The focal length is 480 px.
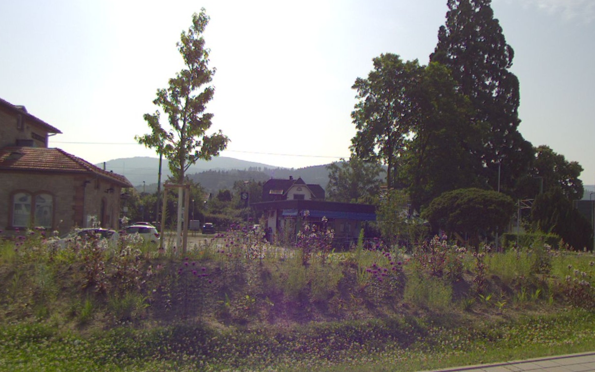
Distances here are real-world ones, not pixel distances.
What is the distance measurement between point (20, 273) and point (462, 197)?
973 centimetres

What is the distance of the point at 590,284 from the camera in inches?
334

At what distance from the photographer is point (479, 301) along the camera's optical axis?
7545mm

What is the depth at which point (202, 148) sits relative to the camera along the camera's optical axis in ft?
44.0

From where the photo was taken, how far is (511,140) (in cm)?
5127

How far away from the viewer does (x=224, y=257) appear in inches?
300

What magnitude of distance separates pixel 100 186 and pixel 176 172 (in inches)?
910

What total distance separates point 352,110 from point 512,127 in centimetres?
2029

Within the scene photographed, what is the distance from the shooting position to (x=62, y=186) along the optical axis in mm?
28959

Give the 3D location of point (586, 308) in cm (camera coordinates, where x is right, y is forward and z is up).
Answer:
(458, 775, -187)

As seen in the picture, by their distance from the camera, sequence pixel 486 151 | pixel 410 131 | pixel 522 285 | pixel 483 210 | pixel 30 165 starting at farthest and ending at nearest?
pixel 486 151, pixel 410 131, pixel 30 165, pixel 483 210, pixel 522 285

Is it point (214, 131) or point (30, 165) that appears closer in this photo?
point (214, 131)

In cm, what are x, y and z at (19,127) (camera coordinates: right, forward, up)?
(-1973, 3366, 401)

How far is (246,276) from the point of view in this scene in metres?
6.96

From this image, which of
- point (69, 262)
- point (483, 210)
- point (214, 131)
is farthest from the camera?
point (214, 131)

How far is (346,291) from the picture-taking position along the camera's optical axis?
7.17 m

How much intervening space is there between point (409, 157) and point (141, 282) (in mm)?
39772

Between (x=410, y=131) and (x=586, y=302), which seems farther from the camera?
(x=410, y=131)

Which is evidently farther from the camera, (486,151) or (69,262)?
(486,151)

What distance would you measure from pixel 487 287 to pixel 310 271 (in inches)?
129

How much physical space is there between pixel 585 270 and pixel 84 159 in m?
29.8

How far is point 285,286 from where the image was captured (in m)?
6.87

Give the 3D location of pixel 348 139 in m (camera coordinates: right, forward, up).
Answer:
(4.74, 45.16, 4.11)
